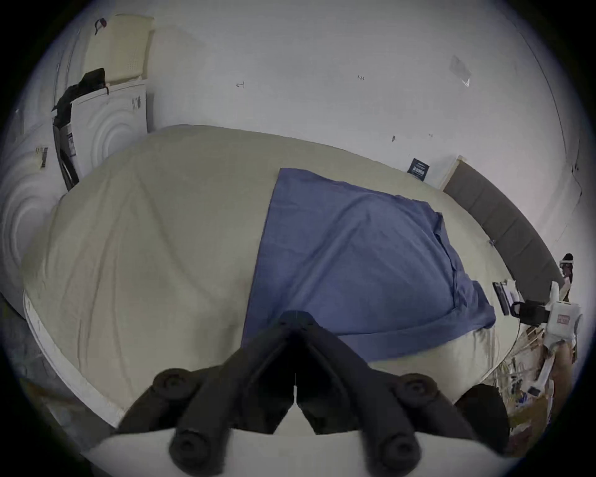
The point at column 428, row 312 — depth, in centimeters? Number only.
26.2
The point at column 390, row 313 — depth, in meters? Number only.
0.250
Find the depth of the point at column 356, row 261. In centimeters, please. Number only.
30.5
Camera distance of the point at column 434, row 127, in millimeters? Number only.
801
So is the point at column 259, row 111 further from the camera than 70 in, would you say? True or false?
false
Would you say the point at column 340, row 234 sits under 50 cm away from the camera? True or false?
true
